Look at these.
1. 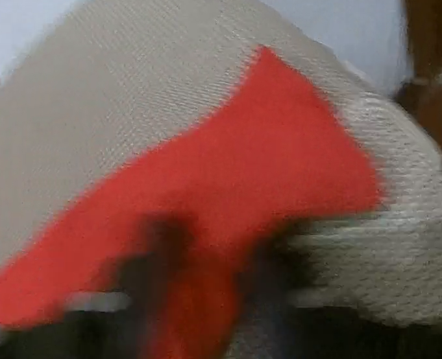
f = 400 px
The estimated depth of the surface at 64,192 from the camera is 0.157 metres.
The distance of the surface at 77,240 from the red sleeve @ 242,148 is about 0.065 metres.
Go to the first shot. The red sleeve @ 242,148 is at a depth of 0.116 metres.
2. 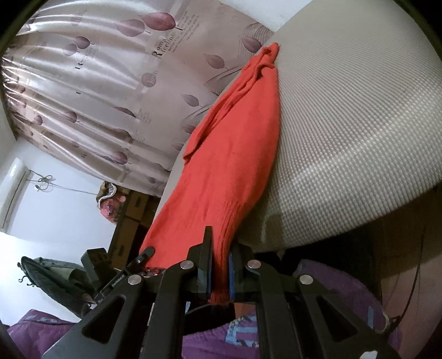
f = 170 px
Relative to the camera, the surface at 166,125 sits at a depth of 0.810 metres.
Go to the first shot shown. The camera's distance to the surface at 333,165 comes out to 0.103 metres.
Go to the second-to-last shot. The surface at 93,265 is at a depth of 0.122 metres.
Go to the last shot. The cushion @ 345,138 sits 0.089 metres from the camera.
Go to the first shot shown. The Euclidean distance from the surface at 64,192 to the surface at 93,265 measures 0.047 metres.
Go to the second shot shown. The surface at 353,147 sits 0.081 metres from the camera.
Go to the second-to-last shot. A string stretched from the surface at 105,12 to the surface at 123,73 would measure 0.052 metres.
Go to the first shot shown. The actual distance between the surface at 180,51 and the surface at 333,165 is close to 0.085 metres.
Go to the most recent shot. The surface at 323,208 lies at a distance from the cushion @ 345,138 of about 0.051 metres.
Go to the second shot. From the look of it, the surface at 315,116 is 0.123 metres from the camera.
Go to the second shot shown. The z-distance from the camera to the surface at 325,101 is 0.116 metres.
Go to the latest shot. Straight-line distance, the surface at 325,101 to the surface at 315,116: 0.020 metres.
